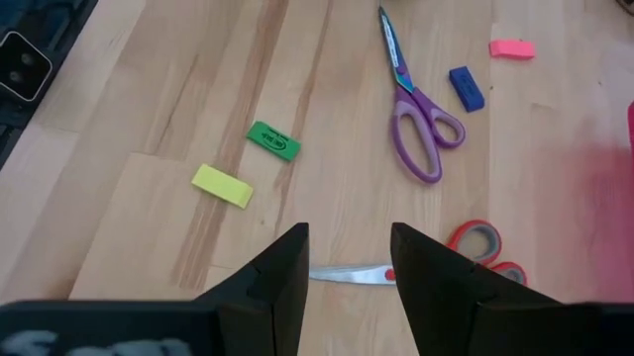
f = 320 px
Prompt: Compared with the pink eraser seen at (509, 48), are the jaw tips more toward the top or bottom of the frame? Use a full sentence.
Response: The jaw tips are closer to the bottom edge than the pink eraser seen at (509, 48).

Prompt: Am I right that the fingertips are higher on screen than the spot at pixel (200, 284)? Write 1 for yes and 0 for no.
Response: 1.

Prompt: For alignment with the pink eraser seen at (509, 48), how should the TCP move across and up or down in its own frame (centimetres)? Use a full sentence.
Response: In the gripper's frame, pointing the fingers straight at the pink eraser seen at (509, 48) calls for a shift of 20.5 cm right and 6.9 cm up.

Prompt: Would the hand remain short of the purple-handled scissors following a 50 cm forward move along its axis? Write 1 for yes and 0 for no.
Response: 0

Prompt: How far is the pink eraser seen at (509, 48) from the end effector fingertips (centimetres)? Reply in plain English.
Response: Straight-line range from the fingertips to the pink eraser seen at (509, 48): 36.4 cm.

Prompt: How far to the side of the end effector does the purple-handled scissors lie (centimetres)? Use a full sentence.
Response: Compared with the fingertips, the purple-handled scissors sit off to the side by 8.4 cm right.

